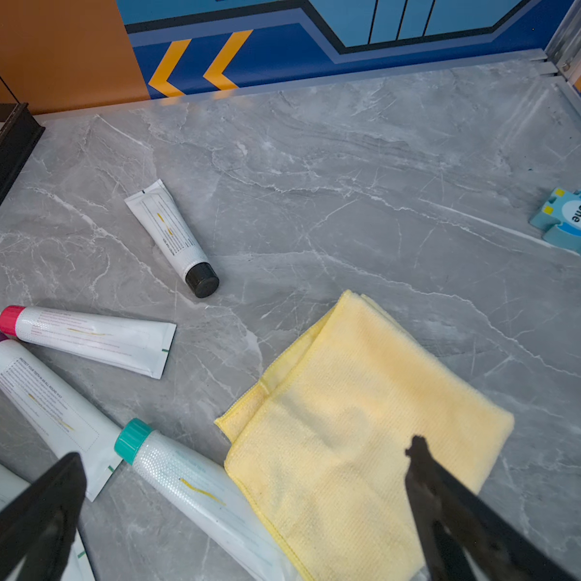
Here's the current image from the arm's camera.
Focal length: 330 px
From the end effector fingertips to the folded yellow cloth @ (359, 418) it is nineteen centimetres.
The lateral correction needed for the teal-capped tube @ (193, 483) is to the left.
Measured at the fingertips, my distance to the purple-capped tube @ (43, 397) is twenty-six centimetres.
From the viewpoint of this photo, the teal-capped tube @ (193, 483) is twenty-four centimetres away.
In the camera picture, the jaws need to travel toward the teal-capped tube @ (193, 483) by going down.
